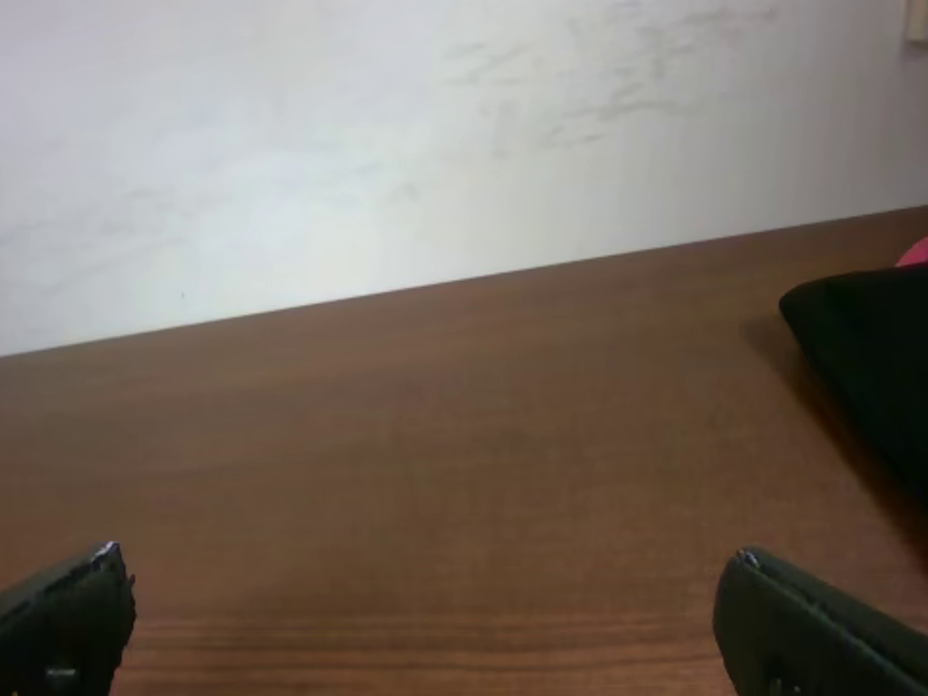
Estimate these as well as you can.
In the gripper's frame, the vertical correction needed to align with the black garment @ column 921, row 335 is 7 cm down.
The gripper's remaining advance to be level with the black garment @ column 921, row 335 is 25 cm.
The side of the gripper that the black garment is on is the right.
